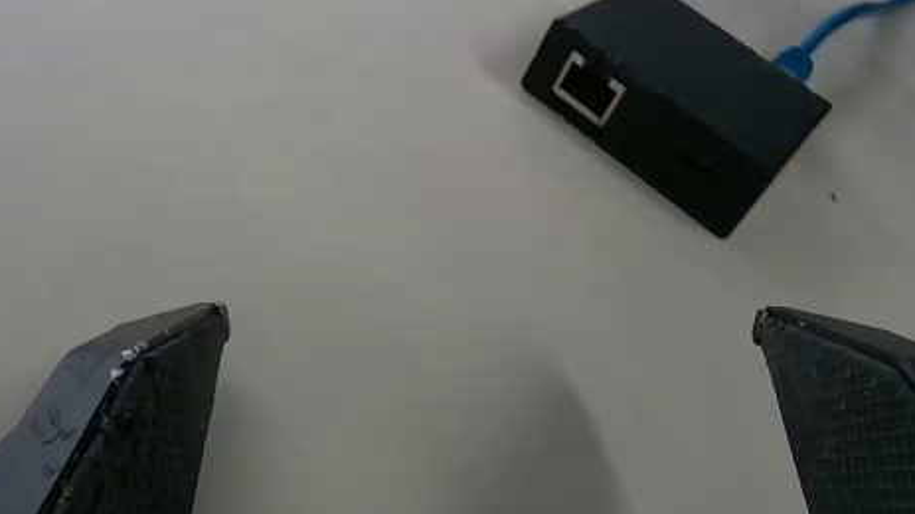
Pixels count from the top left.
1. What's the distance to the small black box at <639, 70> from the camera position in inches?
6.3 in
2. Quick one: is the small black box at <639, 70> under 1.4 in wide?
no
